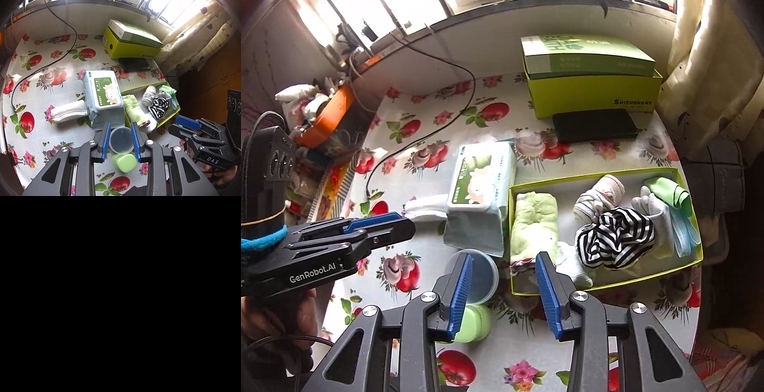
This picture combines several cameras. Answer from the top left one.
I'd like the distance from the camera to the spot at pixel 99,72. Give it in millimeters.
255 mm.
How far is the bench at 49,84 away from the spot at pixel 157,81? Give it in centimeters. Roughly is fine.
46 cm.
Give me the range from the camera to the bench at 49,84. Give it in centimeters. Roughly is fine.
24 cm.
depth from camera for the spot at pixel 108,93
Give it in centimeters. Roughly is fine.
23 cm.
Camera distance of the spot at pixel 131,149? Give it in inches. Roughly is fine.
8 in.
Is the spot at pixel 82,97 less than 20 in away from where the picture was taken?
Yep.
